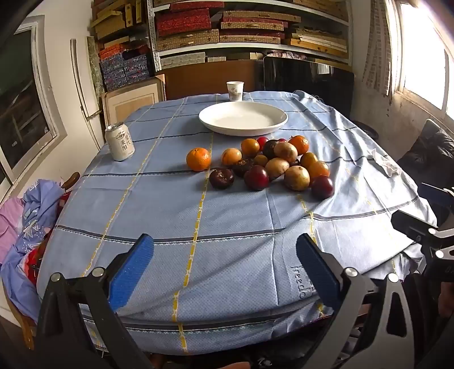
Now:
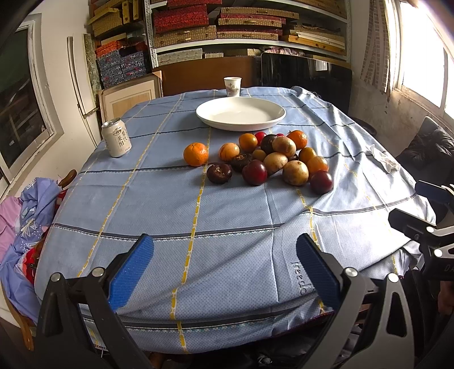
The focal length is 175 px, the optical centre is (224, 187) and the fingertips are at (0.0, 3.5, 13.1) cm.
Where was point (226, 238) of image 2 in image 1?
[227, 242]
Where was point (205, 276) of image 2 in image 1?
[206, 279]
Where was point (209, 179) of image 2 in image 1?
[212, 184]
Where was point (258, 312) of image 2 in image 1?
[257, 315]
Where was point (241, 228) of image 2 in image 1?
[242, 233]
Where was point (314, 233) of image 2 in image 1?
[314, 238]
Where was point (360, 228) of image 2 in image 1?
[360, 233]
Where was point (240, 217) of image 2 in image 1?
[241, 221]
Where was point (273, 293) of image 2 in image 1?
[272, 296]
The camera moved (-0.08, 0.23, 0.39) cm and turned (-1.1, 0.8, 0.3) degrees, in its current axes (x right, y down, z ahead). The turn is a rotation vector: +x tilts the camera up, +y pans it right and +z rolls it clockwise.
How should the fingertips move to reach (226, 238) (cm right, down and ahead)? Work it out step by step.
Same point in image 1: (227, 242)
Lens distortion: small
Corrected for the turn = (227, 242) rotated by (1.1, -0.8, -0.3) degrees = (225, 238)
Disparity in x = 225 - 226 = -1 px, too small to triangulate
Depth ≈ 20.0 cm
Right of the camera ≈ 0.2 cm
Down from the camera ≈ 6.0 cm
Offset = (right, down, depth) - fingertips = (0.2, 6.0, 20.0) - (0.0, 3.5, 13.1) = (0.2, 2.5, 6.9) cm
If I closed now, would that point be between the fingertips? no
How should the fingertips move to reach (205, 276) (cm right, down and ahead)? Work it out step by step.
Same point in image 1: (206, 279)
Lens distortion: too large to triangulate
Depth ≈ 15.7 cm
Right of the camera ≈ -1.9 cm
Down from the camera ≈ 8.8 cm
Offset = (right, down, depth) - fingertips = (-1.9, 8.8, 15.7) - (0.0, 3.5, 13.1) = (-1.9, 5.3, 2.6) cm
If I closed now, would that point be between the fingertips? no
